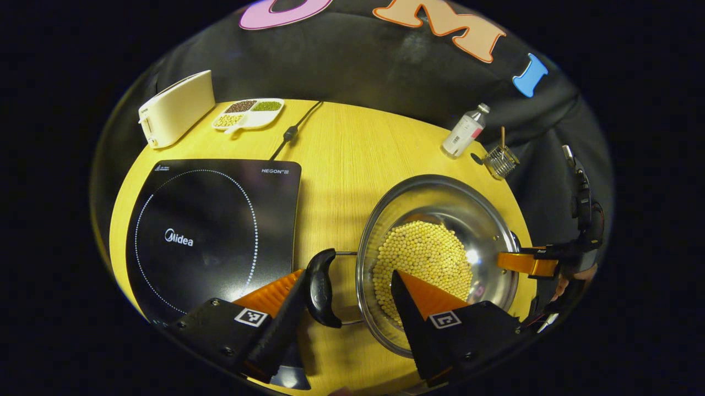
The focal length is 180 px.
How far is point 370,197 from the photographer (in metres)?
0.262

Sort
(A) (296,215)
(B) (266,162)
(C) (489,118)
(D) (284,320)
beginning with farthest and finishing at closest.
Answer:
(C) (489,118)
(B) (266,162)
(A) (296,215)
(D) (284,320)

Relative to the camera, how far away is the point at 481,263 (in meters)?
0.214

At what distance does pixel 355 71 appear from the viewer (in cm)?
31.8

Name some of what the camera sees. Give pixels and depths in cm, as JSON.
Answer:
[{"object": "induction cooktop", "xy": [209, 236], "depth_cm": 13.0}, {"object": "yellow wood-grain table", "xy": [341, 165], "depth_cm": 28.6}]

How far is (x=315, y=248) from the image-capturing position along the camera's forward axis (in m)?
0.201

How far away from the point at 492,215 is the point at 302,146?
34.5 centimetres

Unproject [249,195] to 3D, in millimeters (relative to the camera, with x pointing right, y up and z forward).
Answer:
(-112, 6, 167)

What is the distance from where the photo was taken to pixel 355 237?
0.222 meters

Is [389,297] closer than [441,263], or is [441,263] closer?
[389,297]

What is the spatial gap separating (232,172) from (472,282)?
0.387m

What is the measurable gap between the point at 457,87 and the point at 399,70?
18.0 cm

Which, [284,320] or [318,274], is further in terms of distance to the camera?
[318,274]

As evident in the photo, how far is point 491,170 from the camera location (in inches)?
16.10

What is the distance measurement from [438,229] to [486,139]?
1.851 ft

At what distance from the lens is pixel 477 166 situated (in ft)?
1.352

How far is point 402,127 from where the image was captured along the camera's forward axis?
16.14 inches

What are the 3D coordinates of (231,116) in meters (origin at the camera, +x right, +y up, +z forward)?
(-0.272, 0.214, 0.282)
